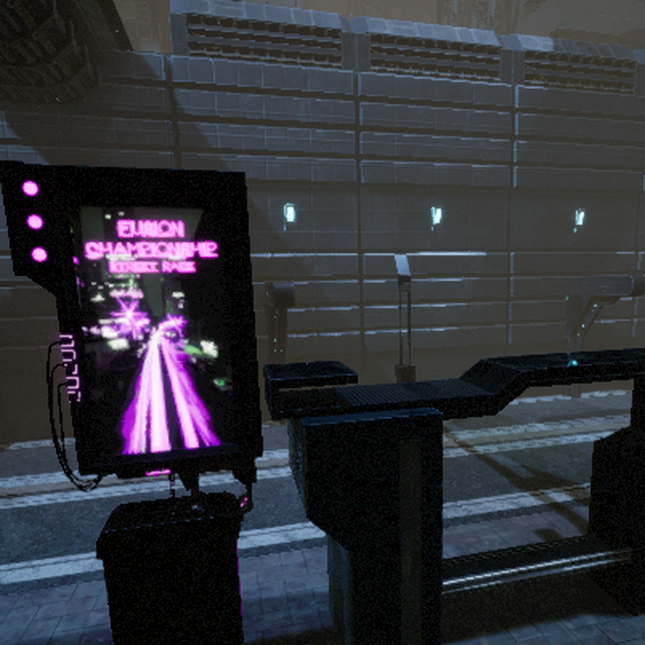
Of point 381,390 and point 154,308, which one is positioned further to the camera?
point 381,390

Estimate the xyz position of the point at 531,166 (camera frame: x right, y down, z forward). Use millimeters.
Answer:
(8180, -5958, 19976)

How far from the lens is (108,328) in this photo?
576cm

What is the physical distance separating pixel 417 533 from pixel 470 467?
26.0ft

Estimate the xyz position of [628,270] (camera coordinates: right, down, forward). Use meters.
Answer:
(12.90, -2.15, 20.79)

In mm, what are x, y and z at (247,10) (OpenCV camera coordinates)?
(-2306, -10102, 18580)

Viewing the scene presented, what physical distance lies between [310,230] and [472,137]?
277 inches

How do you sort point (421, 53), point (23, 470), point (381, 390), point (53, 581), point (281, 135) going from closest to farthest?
1. point (381, 390)
2. point (53, 581)
3. point (23, 470)
4. point (281, 135)
5. point (421, 53)

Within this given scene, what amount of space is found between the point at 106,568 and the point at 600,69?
2360 centimetres

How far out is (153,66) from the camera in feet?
57.3

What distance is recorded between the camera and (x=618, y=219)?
68.2ft

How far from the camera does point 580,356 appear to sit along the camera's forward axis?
689 cm

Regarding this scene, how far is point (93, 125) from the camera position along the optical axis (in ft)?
56.7

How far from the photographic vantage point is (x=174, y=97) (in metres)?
17.7

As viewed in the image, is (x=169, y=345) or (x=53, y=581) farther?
(x=53, y=581)

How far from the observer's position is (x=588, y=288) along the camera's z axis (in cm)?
1911

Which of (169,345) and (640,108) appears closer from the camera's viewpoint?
(169,345)

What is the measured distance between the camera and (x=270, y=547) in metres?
9.40

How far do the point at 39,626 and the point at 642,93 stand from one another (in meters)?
25.7

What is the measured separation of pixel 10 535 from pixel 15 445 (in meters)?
7.38

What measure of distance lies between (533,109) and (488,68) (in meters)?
2.26

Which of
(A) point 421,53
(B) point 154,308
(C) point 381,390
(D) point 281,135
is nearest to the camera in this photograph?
(B) point 154,308

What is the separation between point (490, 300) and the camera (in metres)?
20.1
